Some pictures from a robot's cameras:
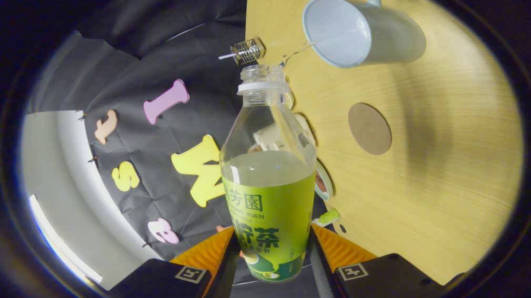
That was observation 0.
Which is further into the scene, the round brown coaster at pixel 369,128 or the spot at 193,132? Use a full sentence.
Of the round brown coaster at pixel 369,128 and the spot at 193,132, the one with the larger depth is the spot at 193,132.

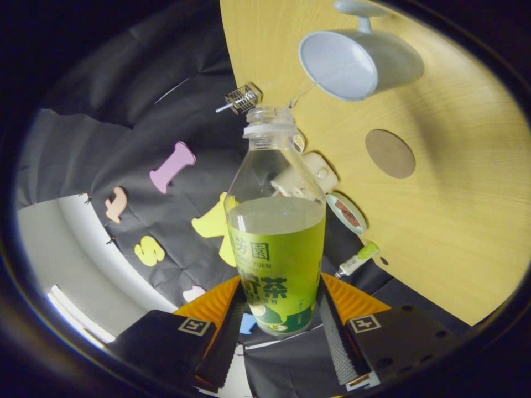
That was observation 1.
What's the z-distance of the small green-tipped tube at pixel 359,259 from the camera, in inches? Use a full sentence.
Looking through the camera, the small green-tipped tube at pixel 359,259 is about 21.6 inches away.

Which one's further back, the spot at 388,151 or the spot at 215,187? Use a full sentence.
Seen from the camera, of the spot at 388,151 and the spot at 215,187 the further one is the spot at 215,187.

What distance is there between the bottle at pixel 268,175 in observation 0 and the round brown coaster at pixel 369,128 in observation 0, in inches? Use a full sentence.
The 3D distance between the bottle at pixel 268,175 in observation 0 and the round brown coaster at pixel 369,128 in observation 0 comes to 11.3 inches.

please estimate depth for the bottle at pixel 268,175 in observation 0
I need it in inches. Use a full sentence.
Seen from the camera, the bottle at pixel 268,175 in observation 0 lies at a depth of 3.4 inches.

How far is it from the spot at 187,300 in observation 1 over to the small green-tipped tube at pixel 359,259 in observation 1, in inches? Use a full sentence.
distance from the spot at 187,300 in observation 1 to the small green-tipped tube at pixel 359,259 in observation 1 is roughly 43.8 inches

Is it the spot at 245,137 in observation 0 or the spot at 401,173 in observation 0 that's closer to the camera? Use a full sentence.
Between the spot at 245,137 in observation 0 and the spot at 401,173 in observation 0, the one more in the foreground is the spot at 245,137 in observation 0.

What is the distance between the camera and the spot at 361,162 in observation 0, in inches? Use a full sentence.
The estimated depth of the spot at 361,162 in observation 0 from the camera is 15.1 inches.

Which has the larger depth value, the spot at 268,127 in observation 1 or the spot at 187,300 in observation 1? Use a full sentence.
In terms of distance to the camera, between the spot at 268,127 in observation 1 and the spot at 187,300 in observation 1 the larger belongs to the spot at 187,300 in observation 1.

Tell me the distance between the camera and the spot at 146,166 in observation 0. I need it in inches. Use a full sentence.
From where the picture was taken, the spot at 146,166 in observation 0 is about 32.1 inches away.

